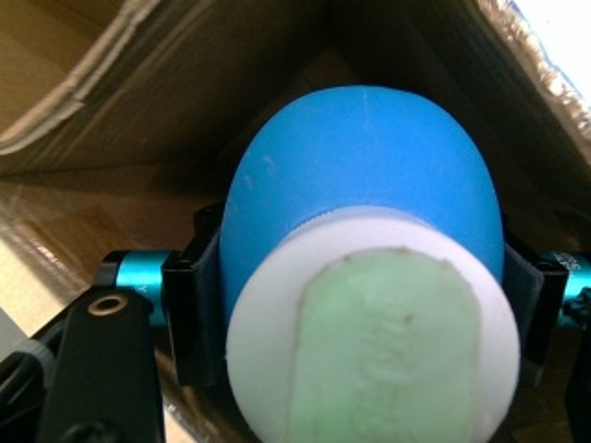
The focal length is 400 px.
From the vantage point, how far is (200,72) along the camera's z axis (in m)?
0.121

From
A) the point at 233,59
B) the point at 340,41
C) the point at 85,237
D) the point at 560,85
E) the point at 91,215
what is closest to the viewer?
the point at 560,85

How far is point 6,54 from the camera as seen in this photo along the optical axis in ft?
0.424

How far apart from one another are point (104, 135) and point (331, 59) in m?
0.139

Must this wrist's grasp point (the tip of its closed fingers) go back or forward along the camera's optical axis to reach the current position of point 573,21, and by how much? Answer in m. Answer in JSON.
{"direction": "forward", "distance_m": 0.093}

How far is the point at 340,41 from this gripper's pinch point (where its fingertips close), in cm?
13.0

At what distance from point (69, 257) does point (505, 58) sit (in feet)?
0.294

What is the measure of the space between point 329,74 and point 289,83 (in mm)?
22

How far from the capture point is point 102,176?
127 mm

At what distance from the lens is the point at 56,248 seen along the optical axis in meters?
0.088

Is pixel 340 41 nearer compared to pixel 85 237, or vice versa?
pixel 85 237

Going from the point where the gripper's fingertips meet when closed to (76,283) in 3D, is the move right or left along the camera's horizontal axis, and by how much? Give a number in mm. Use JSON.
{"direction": "left", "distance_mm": 54}

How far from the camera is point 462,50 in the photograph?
84 mm

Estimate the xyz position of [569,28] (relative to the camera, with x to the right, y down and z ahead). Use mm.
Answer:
(146, -103, 207)

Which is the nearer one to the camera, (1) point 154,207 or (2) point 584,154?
(2) point 584,154

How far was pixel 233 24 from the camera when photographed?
110 mm

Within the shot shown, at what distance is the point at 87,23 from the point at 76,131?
157mm

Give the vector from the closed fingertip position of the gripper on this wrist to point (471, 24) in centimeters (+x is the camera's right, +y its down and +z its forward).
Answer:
(1.8, -4.3, -4.2)

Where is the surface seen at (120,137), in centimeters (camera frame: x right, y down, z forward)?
(-5.1, -2.5, 11.9)

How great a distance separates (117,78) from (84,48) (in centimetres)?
12.6

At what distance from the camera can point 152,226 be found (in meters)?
0.133

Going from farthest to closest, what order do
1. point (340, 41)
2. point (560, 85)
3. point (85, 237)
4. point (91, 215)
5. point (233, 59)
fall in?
point (340, 41)
point (233, 59)
point (91, 215)
point (85, 237)
point (560, 85)

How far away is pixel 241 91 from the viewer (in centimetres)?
16.9

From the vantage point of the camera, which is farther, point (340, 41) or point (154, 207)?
point (340, 41)

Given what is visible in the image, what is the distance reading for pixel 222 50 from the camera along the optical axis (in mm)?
119

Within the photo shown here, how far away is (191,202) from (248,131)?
7.7 centimetres

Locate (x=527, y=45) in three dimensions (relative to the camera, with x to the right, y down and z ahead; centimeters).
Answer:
(3.8, -2.9, 6.4)
